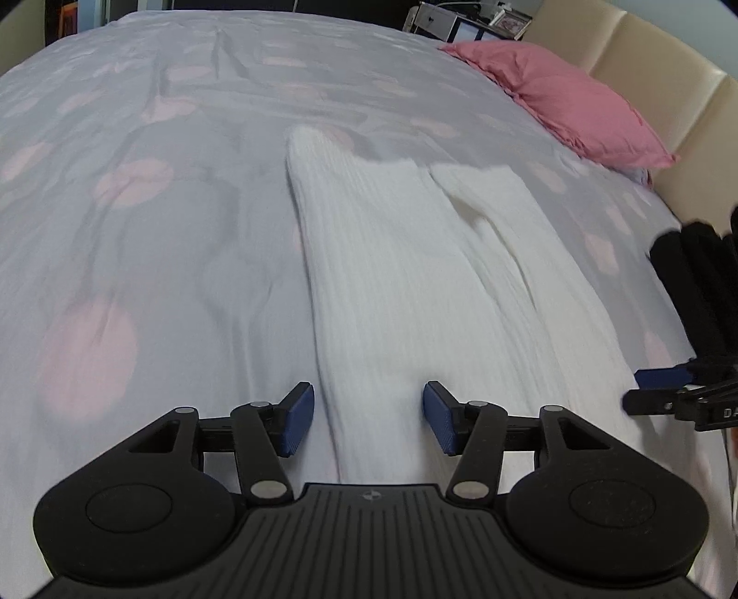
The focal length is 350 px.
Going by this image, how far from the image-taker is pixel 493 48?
783mm

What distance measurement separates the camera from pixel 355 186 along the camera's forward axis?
0.845 feet

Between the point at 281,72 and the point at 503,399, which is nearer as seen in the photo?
the point at 503,399

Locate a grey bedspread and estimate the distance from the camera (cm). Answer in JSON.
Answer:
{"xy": [184, 221], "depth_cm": 19.9}

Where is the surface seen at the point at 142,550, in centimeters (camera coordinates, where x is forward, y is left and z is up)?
(3.4, 3.6, -3.8)

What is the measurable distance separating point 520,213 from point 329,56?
0.457 metres

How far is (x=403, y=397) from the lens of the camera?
6.78 inches

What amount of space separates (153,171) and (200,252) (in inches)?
4.14

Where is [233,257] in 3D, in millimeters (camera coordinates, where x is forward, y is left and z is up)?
(194, 83, 30)

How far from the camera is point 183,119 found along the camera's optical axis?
10.65 inches

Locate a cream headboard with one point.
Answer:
(646, 78)

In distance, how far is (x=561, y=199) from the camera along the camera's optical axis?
390 mm

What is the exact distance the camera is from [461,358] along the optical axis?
19.2 cm

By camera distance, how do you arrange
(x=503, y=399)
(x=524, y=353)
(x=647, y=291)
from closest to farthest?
(x=503, y=399) → (x=524, y=353) → (x=647, y=291)

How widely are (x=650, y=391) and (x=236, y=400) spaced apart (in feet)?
0.871

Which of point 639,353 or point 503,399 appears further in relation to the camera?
point 639,353

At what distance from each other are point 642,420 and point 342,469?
247mm

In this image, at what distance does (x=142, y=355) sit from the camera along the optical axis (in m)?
0.144

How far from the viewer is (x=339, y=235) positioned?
220 millimetres
